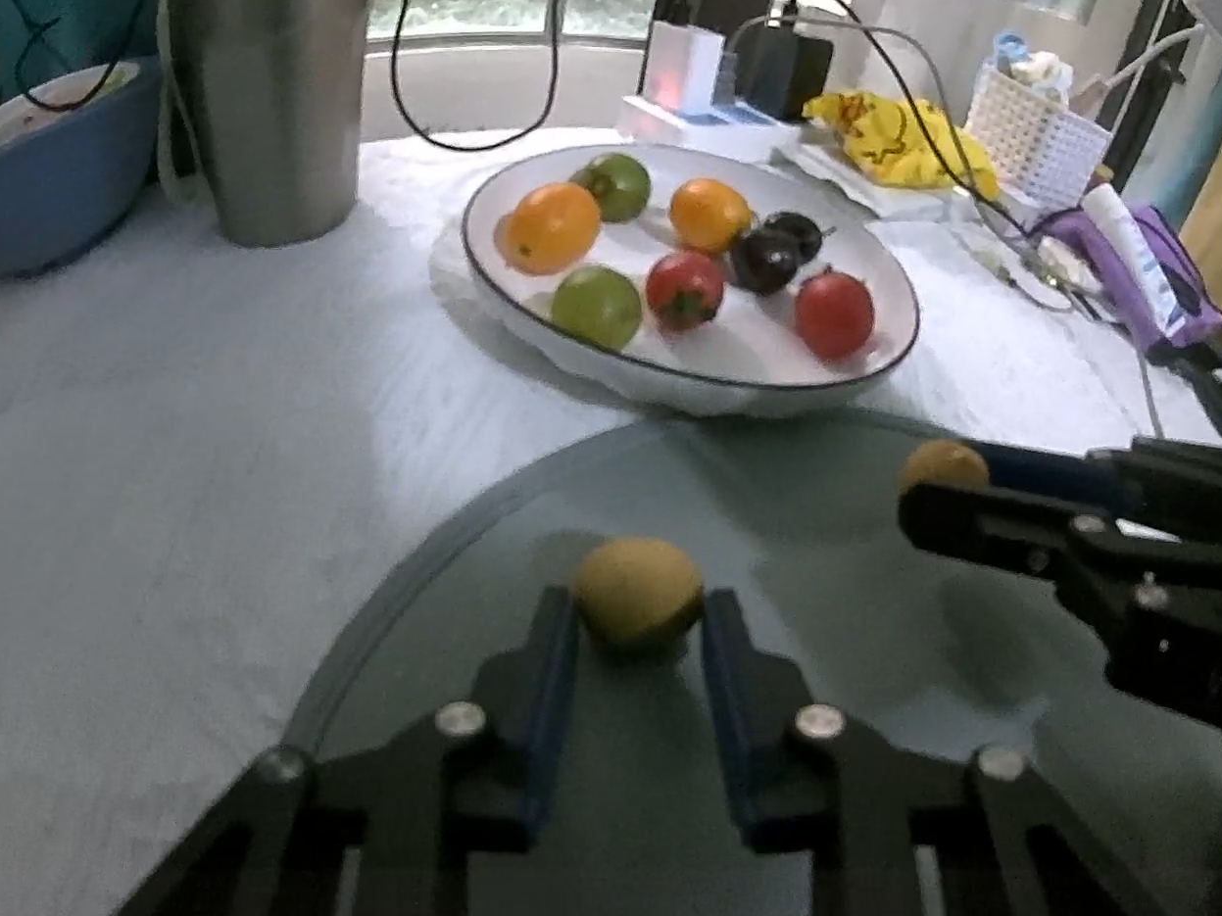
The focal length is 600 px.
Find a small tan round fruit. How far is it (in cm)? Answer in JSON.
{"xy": [640, 597], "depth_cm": 11.4}
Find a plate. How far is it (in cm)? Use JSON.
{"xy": [767, 342], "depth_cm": 21.3}
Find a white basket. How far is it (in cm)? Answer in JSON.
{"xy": [1042, 131], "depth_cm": 33.2}
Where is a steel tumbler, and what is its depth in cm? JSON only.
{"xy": [277, 53], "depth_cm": 15.6}
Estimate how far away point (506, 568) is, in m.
0.14
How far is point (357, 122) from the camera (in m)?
0.21
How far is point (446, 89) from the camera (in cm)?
140.8
